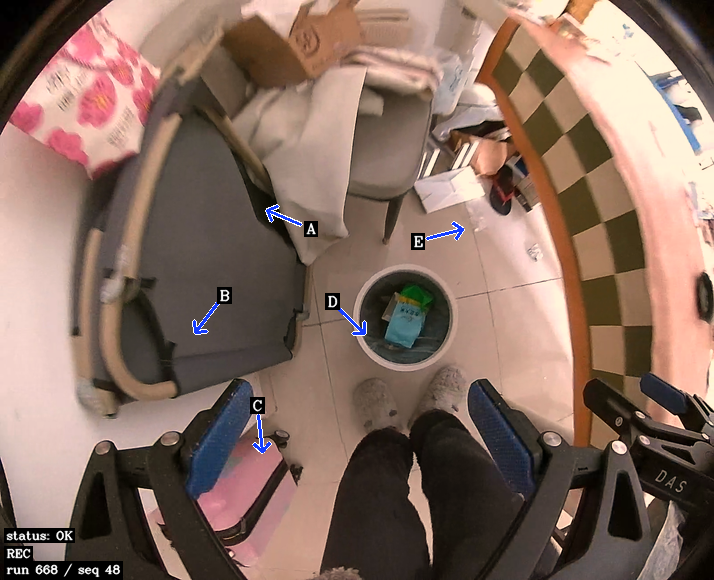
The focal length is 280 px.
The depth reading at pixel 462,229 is 37 inches.
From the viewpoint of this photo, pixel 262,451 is 27 inches away.
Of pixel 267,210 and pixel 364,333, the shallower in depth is pixel 267,210.
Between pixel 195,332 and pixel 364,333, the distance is 16 inches.
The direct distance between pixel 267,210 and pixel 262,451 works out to 26 inches.
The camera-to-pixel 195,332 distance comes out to 14 inches.
